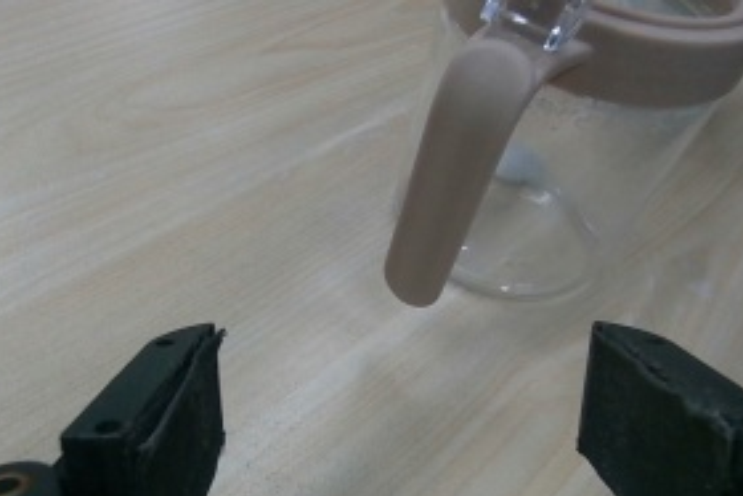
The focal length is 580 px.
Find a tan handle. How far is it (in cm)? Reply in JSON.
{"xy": [500, 70], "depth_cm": 11.2}
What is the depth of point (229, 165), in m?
0.213
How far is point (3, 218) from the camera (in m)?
0.185
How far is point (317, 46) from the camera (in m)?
0.271
